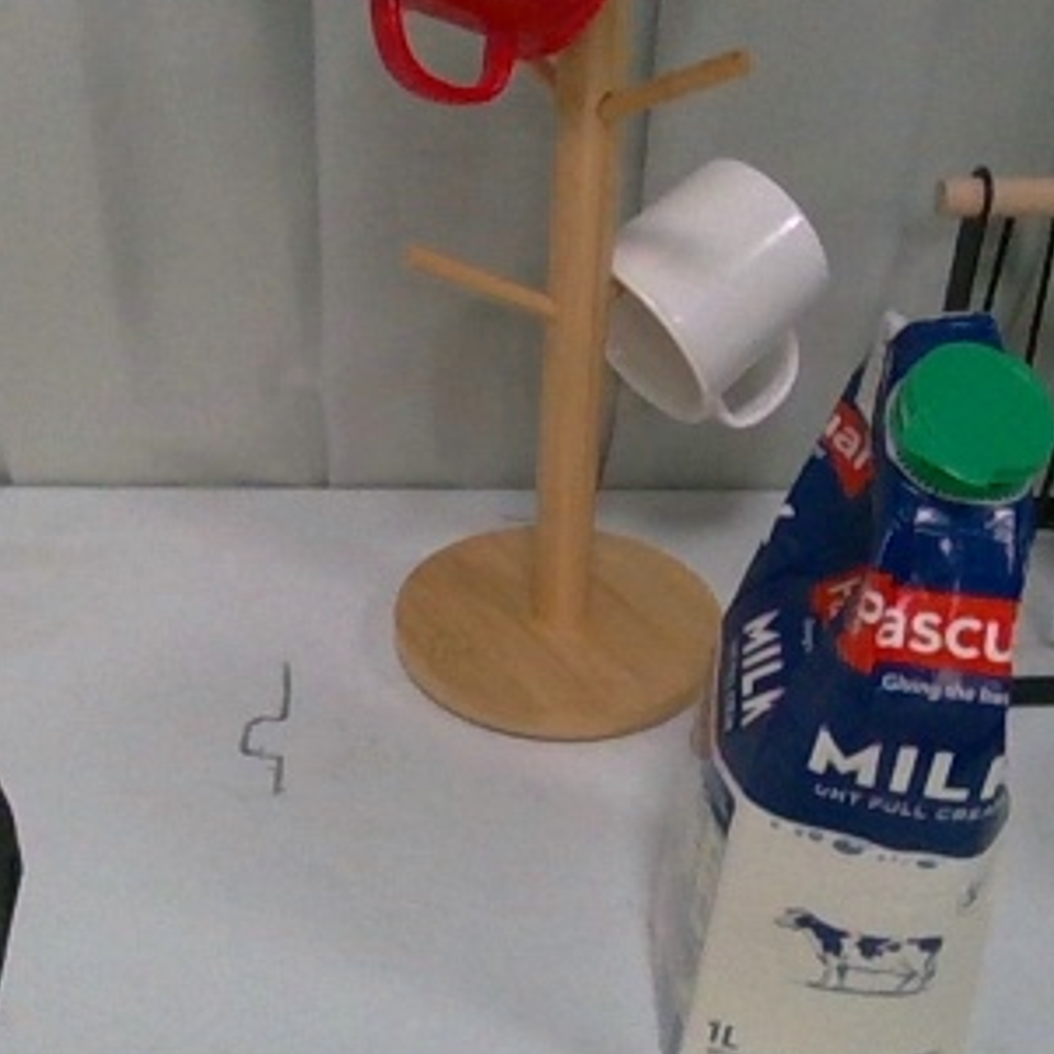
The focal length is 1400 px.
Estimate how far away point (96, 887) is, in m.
0.439
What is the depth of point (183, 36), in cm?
50.7
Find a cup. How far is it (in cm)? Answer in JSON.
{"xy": [719, 267], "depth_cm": 46.8}
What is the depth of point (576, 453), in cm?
49.2
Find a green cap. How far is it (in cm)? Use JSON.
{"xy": [975, 418], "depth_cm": 27.8}
